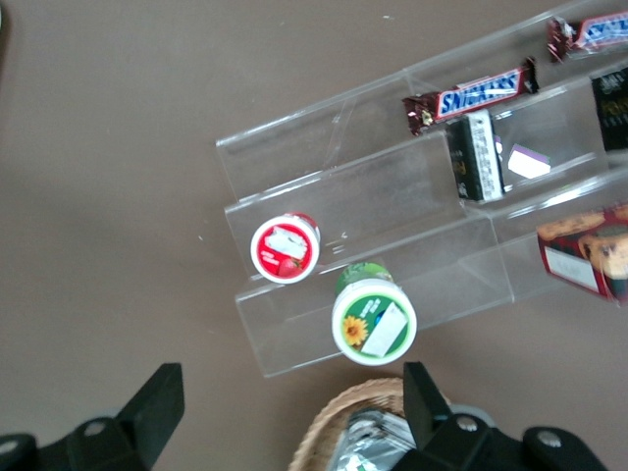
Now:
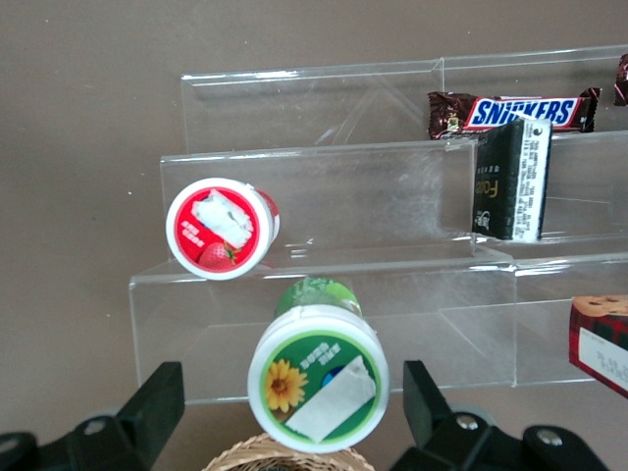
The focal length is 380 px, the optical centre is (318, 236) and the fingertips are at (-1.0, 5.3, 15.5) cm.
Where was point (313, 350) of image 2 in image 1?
[365, 306]
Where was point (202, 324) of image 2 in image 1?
[290, 314]
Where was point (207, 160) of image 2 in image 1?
[256, 202]
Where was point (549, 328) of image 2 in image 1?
[530, 252]
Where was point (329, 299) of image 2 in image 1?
[367, 275]
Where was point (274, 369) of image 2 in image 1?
[346, 322]
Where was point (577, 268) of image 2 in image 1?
[537, 206]
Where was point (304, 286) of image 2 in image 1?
[349, 271]
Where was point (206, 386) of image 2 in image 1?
[303, 354]
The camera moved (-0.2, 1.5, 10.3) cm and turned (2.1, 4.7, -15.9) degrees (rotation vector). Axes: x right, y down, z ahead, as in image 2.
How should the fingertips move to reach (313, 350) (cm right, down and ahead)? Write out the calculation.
In image 1: (365, 306)
Lens distortion: small
Without the rotation = (365, 306) rotated by (-2.1, -4.7, 15.9) degrees = (311, 326)
Shift in y = 326 - 350 = -24 px
Pixels from centre = 326 - 236 = 90 px
Depth = (focal length · move down - pixels from centre · move ahead) / shift = (380 · 1.5 - 90 · 10.3) / (-24) = (570 - 927) / (-24) = -357 / (-24) = 14.9 cm
Right of the camera = (x - centre x) · depth / focal length = (313 - 318) · 14.9 / 380 = -0.2 cm
Down from the camera = (y - centre y) · depth / focal length = (350 - 236) · 14.9 / 380 = 4.5 cm
From the fingertips = (right, down, depth) - fingertips = (-0.2, 4.5, 14.9) - (-1.0, 5.3, 15.5) = (0.8, -0.8, -0.6) cm
Is that point where the fingertips would close? yes
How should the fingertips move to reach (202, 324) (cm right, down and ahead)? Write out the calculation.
In image 1: (290, 314)
Lens distortion: small
Without the rotation = (290, 314) rotated by (-2.1, -4.7, 15.9) degrees = (236, 314)
Shift in x = 236 - 202 = 34 px
Pixels from centre = 236 - 318 = -82 px
Depth = (focal length · move right - pixels from centre · move ahead) / shift = (380 · (-0.2) - (-82) · 10.3) / 34 = (-76 - (-844.6)) / 34 = 768.6 / 34 = 22.6 cm
Right of the camera = (x - centre x) · depth / focal length = (202 - 318) · 22.6 / 380 = -6.9 cm
Down from the camera = (y - centre y) · depth / focal length = (324 - 236) · 22.6 / 380 = 5.2 cm
From the fingertips = (right, down, depth) - fingertips = (-6.9, 5.2, 22.6) - (-1.0, 5.3, 15.5) = (-5.9, -0.1, 7.1) cm
Is that point where the fingertips would close? no
